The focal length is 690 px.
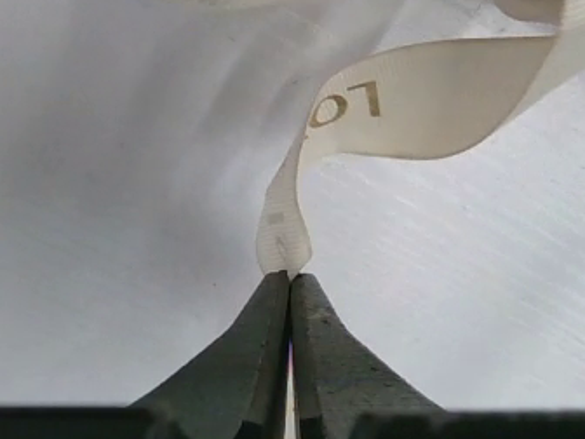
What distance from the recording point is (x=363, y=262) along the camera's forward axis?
186mm

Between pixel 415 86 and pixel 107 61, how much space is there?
7.2 cm

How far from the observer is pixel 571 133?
0.567 feet

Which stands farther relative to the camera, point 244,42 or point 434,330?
point 434,330

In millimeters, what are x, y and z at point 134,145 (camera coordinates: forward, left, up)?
(169, 39, 18)

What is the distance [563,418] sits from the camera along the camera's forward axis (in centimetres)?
3.4

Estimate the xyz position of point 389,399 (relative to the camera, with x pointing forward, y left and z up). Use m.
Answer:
(0.081, -0.011, -0.021)

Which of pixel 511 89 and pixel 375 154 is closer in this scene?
pixel 511 89

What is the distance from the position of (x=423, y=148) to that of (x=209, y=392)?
8.5 centimetres

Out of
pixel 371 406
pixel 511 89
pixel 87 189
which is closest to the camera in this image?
pixel 371 406

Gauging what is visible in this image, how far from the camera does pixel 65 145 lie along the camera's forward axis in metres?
0.17

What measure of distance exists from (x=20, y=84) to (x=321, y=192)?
0.08 m

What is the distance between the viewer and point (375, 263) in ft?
0.61

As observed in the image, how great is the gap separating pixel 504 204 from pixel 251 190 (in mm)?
67

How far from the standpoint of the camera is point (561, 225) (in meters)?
0.18

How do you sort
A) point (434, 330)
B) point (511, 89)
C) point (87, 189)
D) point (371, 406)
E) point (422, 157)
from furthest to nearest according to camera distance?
point (434, 330) > point (87, 189) > point (422, 157) > point (511, 89) > point (371, 406)

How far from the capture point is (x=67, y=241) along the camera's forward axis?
0.591ft

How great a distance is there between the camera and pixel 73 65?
6.30 inches

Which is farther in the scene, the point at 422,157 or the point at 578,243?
the point at 578,243

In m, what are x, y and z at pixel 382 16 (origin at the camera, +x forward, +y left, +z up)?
(0.157, -0.021, 0.047)

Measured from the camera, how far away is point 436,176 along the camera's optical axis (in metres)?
0.18

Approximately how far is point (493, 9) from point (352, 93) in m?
0.04

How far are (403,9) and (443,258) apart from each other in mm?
68
